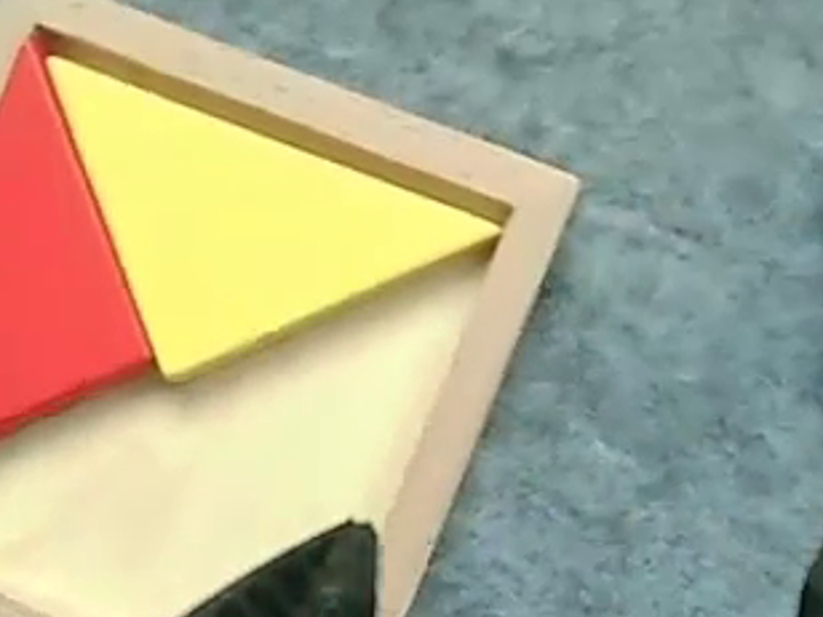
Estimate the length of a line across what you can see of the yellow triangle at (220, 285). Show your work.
Physical size ≈ 4.7 cm
Edges: (186, 375), (275, 143)
Size in pixels = √((275 − 186)² + (375 − 143)²) = 248 px
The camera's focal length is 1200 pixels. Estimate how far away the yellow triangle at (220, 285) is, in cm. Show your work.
Distance from the camera = focal length × physical size ÷ size in pixels = 1200 × 4.7 ÷ 248 = 22.7 cm
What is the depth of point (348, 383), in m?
0.23
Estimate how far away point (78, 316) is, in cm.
22.7
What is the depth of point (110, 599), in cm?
23.0
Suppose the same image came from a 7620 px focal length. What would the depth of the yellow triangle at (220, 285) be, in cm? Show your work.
Distance from the camera = focal length × physical size ÷ size in pixels = 7620 × 4.7 ÷ 248 = 144.4 cm
